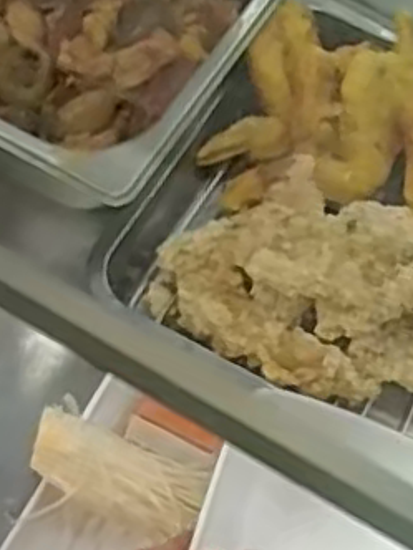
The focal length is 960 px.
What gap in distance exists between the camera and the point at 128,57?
2.044ft

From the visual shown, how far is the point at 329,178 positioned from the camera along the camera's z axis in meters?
0.62

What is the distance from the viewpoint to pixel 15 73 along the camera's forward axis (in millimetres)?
622

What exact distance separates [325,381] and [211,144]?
17.8 cm

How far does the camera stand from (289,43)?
0.62m

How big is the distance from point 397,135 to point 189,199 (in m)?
0.14

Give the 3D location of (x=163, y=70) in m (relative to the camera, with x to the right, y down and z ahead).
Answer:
(-0.028, -0.133, 0.634)

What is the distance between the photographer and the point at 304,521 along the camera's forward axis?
0.48 meters

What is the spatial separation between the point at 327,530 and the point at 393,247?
0.570 feet

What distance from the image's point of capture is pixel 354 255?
1.873 feet

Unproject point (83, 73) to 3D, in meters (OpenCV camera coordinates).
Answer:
(-0.079, -0.128, 0.619)

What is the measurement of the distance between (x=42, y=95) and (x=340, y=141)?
19.3 centimetres

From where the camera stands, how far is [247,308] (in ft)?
1.88

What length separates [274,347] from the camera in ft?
1.81

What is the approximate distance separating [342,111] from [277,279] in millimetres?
130

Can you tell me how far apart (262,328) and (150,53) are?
0.20 meters

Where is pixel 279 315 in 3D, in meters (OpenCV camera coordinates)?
(0.043, 0.024, 0.572)

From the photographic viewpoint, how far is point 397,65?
61.7 centimetres
